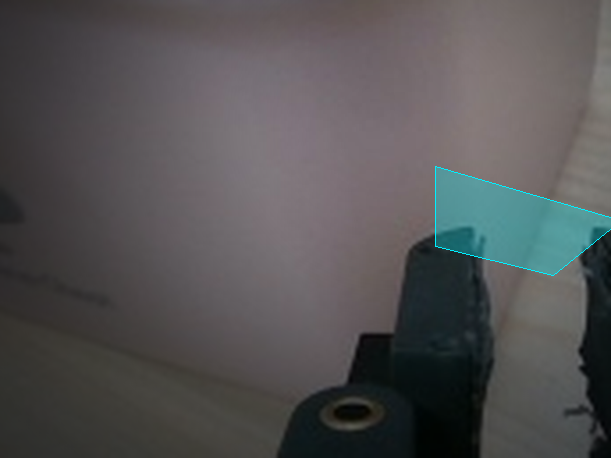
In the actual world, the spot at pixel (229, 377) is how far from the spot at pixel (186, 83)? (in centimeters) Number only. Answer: 9.8
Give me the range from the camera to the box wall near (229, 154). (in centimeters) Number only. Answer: 13.0
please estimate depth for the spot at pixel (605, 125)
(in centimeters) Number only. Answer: 23.4
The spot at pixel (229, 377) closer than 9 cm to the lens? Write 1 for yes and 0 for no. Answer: 0
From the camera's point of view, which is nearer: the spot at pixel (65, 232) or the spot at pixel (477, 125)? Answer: spot at pixel (477, 125)
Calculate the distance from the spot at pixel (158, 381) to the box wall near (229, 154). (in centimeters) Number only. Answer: 9.8
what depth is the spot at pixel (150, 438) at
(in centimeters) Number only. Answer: 19.9
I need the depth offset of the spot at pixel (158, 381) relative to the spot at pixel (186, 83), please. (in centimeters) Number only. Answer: 8.8
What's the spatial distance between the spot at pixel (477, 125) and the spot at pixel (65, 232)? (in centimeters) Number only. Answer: 9.6
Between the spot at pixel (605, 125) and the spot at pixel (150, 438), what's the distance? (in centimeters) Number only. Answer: 16.1
